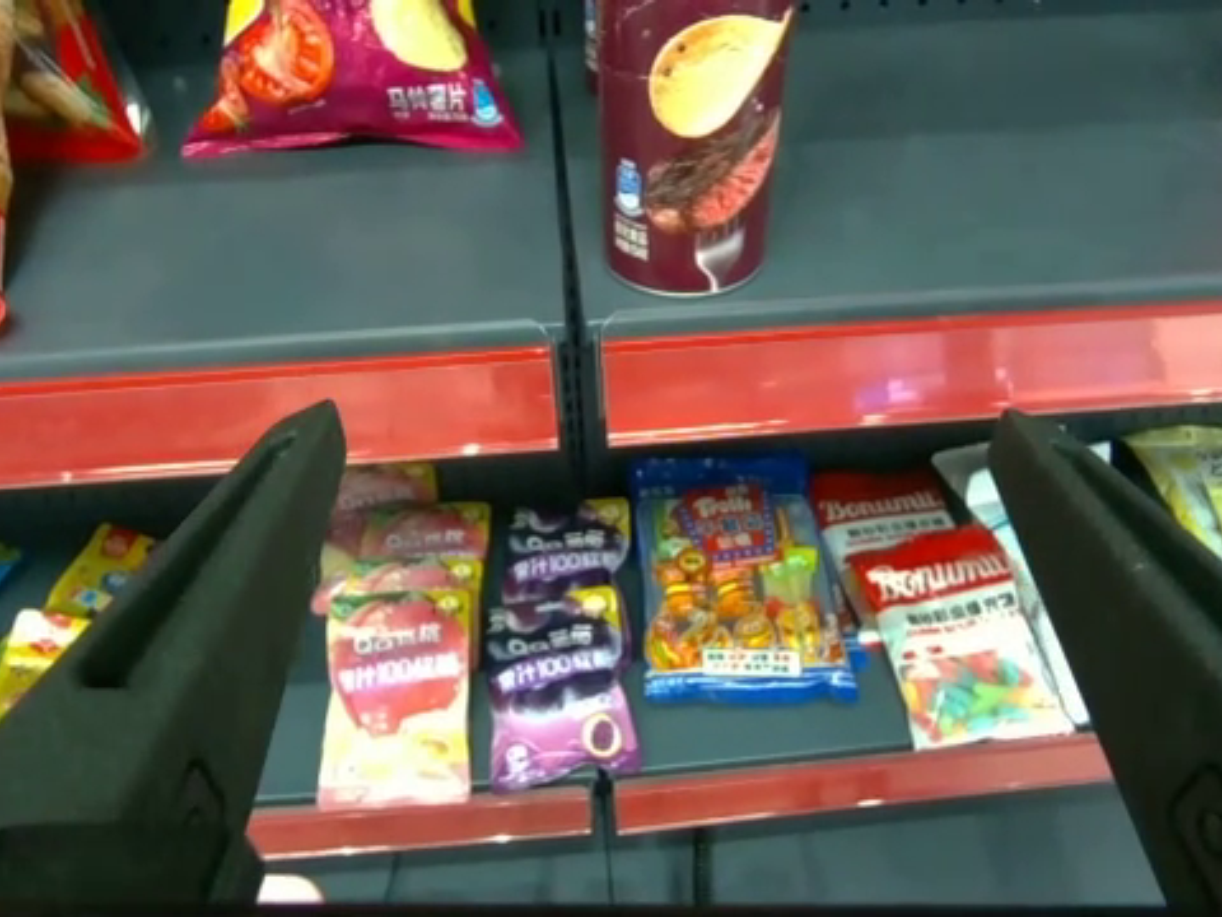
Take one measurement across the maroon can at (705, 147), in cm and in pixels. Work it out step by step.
Physical size ≈ 6.1 cm
Endpoints: (602, 147), (775, 147)
Apparent size = 775 - 602 = 173 px
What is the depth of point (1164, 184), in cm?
38.3
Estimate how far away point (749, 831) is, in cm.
68.0
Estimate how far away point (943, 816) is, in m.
0.691
